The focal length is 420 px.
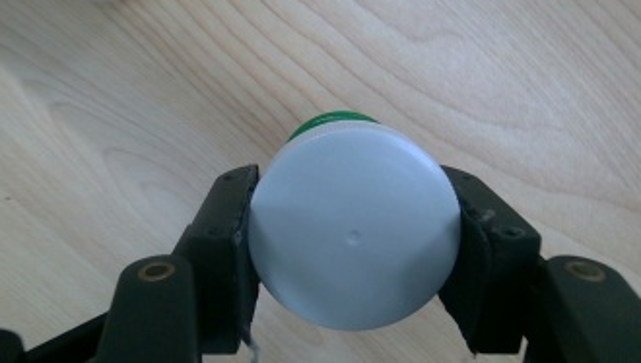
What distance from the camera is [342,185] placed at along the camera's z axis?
83mm

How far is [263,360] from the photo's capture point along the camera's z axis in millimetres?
192

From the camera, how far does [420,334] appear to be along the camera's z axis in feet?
0.609

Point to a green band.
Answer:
(333, 119)

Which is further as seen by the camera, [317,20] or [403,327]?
[403,327]

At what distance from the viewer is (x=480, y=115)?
166 millimetres

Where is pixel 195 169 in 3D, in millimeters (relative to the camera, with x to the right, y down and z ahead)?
(-53, -5, 177)

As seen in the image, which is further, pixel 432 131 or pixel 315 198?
pixel 432 131

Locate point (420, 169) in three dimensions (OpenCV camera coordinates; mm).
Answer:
(19, -2, 83)

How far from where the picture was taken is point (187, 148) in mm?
175

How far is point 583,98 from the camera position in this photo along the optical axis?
0.163 meters

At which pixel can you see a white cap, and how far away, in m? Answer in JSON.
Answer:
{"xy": [356, 230], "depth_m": 0.084}

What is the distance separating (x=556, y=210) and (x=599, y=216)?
0.017m

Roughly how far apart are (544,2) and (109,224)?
0.198 m

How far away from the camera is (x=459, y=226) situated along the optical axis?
3.35 inches

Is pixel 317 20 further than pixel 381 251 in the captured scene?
Yes

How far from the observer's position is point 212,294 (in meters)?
0.077

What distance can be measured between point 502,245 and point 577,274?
12mm

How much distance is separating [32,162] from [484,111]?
19.2 cm
